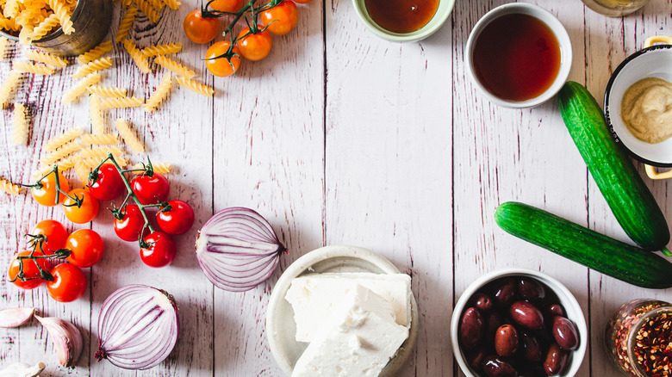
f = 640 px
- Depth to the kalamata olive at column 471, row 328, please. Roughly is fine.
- approx. 49 centimeters
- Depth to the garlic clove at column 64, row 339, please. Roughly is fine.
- approx. 53 centimeters
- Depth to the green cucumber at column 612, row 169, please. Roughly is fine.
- approx. 51 centimeters
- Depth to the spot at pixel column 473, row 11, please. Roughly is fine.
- approx. 55 centimeters
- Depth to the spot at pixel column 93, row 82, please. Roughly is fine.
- approx. 55 centimeters
